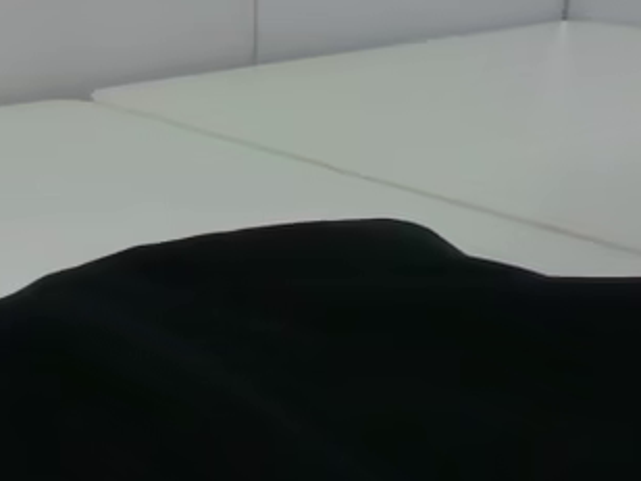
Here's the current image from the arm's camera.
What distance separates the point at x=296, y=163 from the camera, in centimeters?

71.1

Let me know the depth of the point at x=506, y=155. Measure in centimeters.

74.2

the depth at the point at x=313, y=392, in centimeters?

40.2

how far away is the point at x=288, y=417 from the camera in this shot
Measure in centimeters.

38.0

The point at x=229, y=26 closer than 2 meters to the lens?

Yes

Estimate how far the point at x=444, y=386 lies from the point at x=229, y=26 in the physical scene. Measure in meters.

0.625

